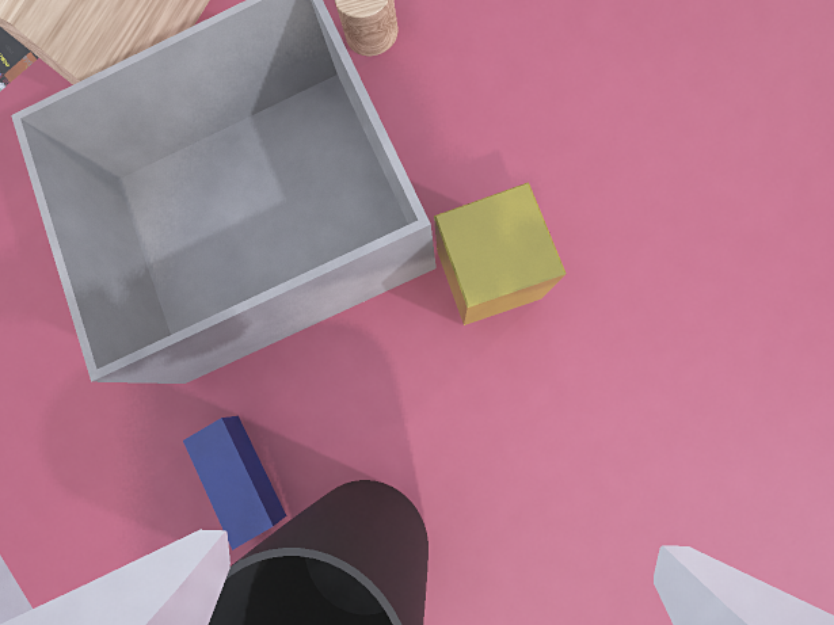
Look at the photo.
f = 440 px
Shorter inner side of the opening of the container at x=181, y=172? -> 0.171 meters
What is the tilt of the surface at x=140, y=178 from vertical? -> 89°
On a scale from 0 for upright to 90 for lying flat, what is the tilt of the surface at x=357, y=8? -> 89°
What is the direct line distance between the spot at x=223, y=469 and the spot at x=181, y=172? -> 0.231 meters
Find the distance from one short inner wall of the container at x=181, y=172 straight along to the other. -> 0.196 meters
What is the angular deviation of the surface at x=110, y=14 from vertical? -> 0°
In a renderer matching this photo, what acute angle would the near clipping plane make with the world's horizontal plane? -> 11°
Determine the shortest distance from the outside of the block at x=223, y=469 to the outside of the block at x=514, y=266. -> 0.174 meters
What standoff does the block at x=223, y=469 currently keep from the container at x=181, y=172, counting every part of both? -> 0.039 meters
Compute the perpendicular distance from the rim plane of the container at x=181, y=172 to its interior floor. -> 0.081 meters
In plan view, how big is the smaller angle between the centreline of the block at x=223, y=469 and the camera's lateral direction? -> 60°
